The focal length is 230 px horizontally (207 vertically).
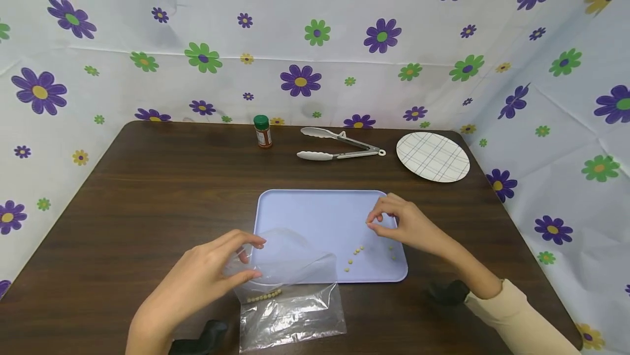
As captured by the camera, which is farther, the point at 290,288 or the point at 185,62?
the point at 185,62

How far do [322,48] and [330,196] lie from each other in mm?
348

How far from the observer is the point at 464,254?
31.8cm

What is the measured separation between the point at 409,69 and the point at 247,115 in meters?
0.435

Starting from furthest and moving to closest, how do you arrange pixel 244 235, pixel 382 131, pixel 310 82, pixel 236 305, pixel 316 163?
pixel 382 131
pixel 316 163
pixel 310 82
pixel 236 305
pixel 244 235

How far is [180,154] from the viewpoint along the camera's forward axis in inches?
23.78

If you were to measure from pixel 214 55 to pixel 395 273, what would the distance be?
0.614 metres

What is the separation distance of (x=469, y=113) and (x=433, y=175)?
255mm

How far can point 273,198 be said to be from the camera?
0.506 meters

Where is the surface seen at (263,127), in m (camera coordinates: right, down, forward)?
(-0.131, -0.138, 0.570)

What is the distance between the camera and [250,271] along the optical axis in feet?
0.964

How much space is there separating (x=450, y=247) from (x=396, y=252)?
0.510 ft

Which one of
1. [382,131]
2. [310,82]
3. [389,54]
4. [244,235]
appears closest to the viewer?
[244,235]

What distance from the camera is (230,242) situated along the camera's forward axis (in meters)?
0.276

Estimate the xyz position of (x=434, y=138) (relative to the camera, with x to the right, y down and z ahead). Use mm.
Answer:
(360, -130, 690)

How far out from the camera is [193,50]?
47.5cm

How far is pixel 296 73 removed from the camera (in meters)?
0.527

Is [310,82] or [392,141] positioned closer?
[310,82]

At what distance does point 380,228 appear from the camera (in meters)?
0.354

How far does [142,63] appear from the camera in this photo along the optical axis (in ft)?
1.624

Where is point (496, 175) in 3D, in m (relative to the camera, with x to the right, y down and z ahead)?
(0.480, -0.006, 0.606)

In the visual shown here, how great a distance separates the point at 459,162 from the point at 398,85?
29.1cm

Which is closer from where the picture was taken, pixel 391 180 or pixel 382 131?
pixel 391 180
